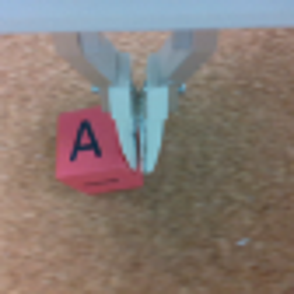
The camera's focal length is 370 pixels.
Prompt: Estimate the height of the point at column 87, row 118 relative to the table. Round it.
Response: around 3 centimetres

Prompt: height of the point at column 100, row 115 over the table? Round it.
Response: around 3 centimetres

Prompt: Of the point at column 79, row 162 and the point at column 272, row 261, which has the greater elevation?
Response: the point at column 79, row 162

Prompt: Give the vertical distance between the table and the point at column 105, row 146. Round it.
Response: around 3 centimetres

